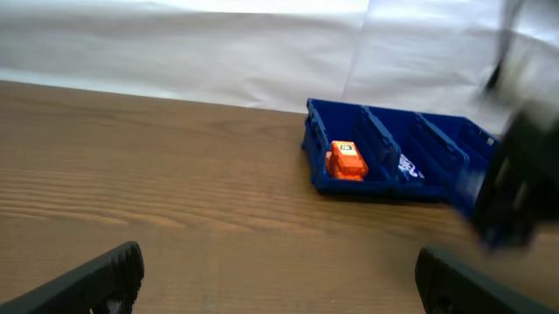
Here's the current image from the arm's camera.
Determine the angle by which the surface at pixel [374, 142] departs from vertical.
1 degree

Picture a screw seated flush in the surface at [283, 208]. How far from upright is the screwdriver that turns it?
0 degrees

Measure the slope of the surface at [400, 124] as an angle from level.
83 degrees

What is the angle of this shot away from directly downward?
57 degrees

